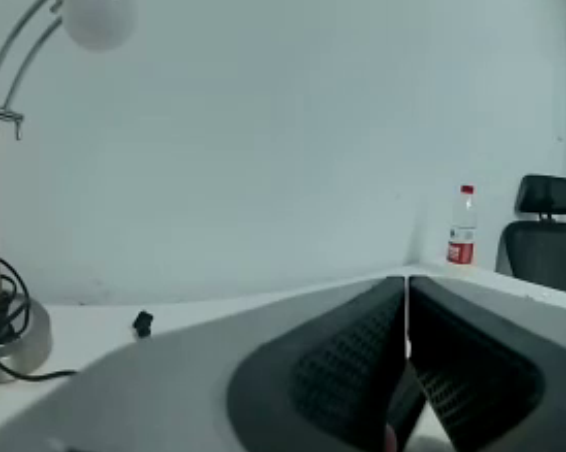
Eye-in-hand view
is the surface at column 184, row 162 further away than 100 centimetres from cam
no

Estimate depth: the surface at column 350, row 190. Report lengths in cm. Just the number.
64.4

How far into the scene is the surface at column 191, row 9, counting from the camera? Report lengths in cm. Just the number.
43.2

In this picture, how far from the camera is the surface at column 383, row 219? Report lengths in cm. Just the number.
70.3

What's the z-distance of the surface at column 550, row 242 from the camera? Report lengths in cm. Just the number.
94.3

